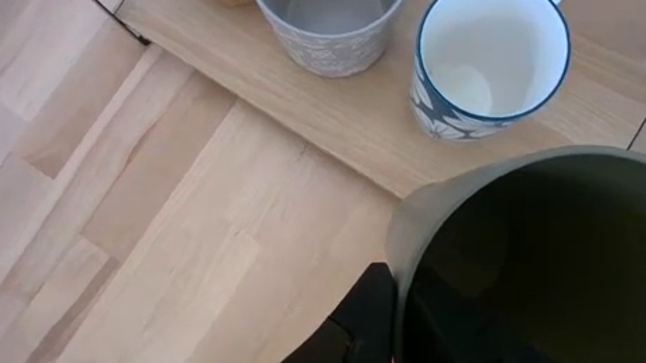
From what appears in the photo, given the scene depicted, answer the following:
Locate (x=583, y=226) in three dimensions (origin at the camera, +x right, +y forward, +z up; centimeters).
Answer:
(8.3, 13.8, -1.4)

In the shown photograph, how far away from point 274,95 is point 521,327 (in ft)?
0.874

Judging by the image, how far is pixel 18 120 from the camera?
414 millimetres

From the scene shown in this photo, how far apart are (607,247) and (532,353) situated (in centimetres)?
9.1

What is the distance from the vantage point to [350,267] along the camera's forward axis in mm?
386

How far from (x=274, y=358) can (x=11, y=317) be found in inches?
8.91

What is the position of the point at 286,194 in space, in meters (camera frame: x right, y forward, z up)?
(-0.031, 0.396, -0.012)

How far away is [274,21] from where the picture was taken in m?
0.277

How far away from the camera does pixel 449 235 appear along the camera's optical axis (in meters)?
0.181

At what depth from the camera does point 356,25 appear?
1.197 feet

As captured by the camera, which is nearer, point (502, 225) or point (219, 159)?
point (502, 225)

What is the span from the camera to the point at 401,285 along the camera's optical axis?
3.44 inches

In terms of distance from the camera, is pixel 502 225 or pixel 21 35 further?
pixel 21 35

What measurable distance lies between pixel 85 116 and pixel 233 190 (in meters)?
0.147

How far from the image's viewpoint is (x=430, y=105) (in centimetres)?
27.4

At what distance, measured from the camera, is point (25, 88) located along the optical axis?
0.418 meters

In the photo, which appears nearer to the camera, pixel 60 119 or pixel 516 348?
pixel 516 348

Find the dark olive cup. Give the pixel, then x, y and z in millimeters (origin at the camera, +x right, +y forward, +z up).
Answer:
[586,288], at (86, 139, -35)
